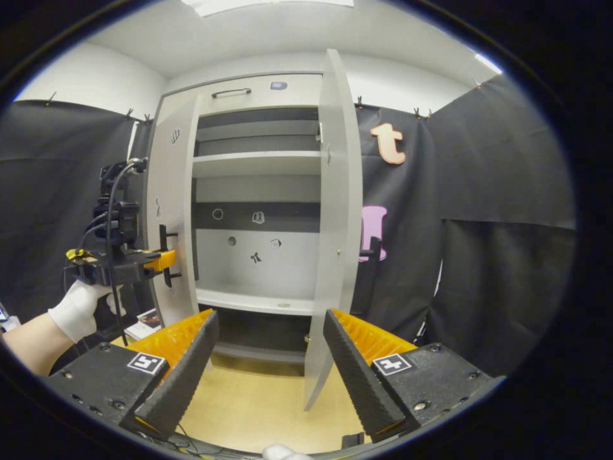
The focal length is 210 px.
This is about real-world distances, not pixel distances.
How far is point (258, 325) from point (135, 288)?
0.84 meters

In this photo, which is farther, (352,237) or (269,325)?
(269,325)

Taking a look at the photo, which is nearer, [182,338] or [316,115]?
[182,338]

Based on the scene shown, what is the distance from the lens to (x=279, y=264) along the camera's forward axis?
0.85 meters

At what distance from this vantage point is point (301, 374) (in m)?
0.60

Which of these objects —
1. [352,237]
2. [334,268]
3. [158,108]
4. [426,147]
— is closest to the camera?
[352,237]

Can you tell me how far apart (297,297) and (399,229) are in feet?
2.34

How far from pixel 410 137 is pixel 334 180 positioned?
1082 mm

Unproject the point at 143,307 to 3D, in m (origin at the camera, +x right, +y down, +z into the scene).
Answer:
(-0.985, 0.555, 0.880)

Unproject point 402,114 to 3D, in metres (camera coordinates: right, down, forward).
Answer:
(0.666, -0.833, 1.026)

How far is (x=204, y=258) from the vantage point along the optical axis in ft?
2.75

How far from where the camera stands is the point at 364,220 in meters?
1.03

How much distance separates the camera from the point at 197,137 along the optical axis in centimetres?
65.2

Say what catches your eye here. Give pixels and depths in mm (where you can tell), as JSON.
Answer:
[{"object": "floor", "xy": [256, 402]}, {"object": "back panel", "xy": [256, 255], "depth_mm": 844}]

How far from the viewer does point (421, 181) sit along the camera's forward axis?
3.377 feet

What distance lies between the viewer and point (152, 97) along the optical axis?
34.03 inches

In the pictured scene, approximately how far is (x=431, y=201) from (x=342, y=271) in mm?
1085

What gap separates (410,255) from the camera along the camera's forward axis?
1060mm
